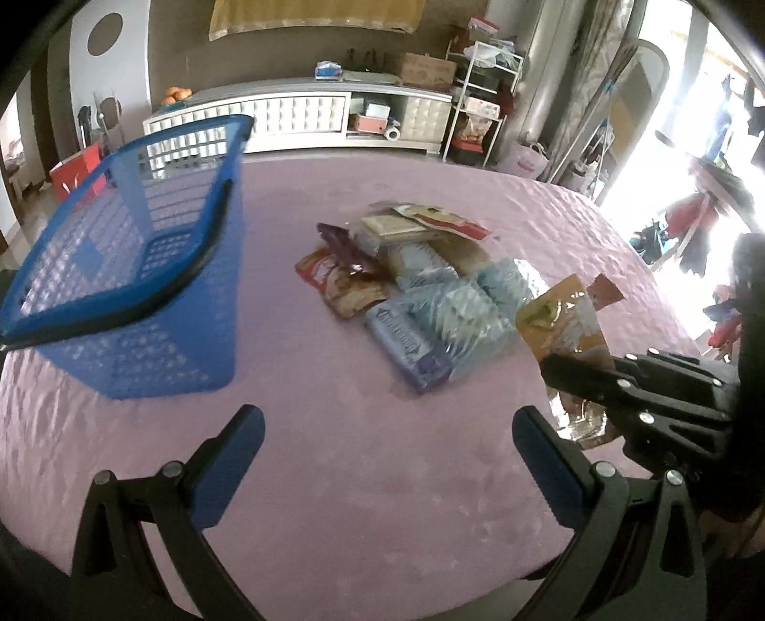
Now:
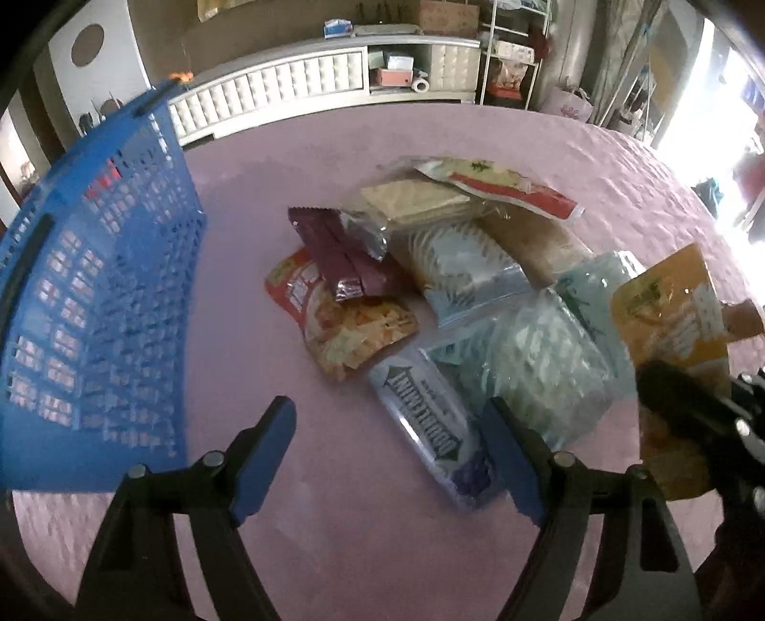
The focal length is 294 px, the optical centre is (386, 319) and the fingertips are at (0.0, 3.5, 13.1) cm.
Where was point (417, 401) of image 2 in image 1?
[395, 324]
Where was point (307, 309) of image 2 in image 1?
[327, 281]
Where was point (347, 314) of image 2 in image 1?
[353, 284]
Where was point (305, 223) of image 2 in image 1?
[328, 233]
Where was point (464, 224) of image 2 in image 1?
[420, 243]
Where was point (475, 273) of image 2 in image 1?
[425, 268]
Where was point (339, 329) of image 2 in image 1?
[349, 291]
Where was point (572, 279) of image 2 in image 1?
[485, 275]
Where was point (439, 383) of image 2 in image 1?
[406, 318]
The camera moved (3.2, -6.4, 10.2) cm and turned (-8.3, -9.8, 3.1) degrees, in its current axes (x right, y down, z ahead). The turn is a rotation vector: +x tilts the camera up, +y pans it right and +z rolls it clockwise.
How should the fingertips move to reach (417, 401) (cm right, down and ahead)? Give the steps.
Same point in image 1: (395, 324)
Lens distortion: small
Corrected for the turn = (395, 324) rotated by (8.3, 9.8, -3.1) degrees = (446, 279)
Shift in y = 279 - 401 = -122 px
Pixels from centre = 279 - 319 = -40 px
Depth = (focal length · move down - pixels from centre · move ahead) / shift = (294 · (-6.4) - (-40) · 10.2) / (-122) = (-1881.6 - (-408)) / (-122) = -1473.6 / (-122) = 12.1 cm
Right of the camera ≈ 1.3 cm
Down from the camera ≈ 3.5 cm
Offset = (right, down, depth) - fingertips = (1.3, 3.5, 12.1) - (0.0, 3.5, 13.1) = (1.3, 0.0, -1.0) cm
Would closing now pinch that exact spot? yes
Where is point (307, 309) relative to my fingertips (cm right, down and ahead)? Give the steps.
Same point in image 1: (327, 281)
Lens distortion: small
Corrected for the turn = (327, 281) rotated by (8.3, 9.8, -3.1) degrees = (374, 240)
Shift in y = 240 - 309 = -69 px
Pixels from centre = 240 - 319 = -79 px
Depth = (focal length · move down - pixels from centre · move ahead) / shift = (294 · (-6.4) - (-79) · 10.2) / (-69) = (-1881.6 - (-805.8)) / (-69) = -1075.8 / (-69) = 15.6 cm
Right of the camera = (x - centre x) · depth / focal length = (307 - 386) · 15.6 / 294 = -4.2 cm
Down from the camera = (y - centre y) · depth / focal length = (309 - 319) · 15.6 / 294 = -0.5 cm
Offset = (right, down, depth) - fingertips = (-4.2, -0.5, 15.6) - (0.0, 3.5, 13.1) = (-4.2, -4.0, 2.5) cm
Would closing now pinch that exact spot? no
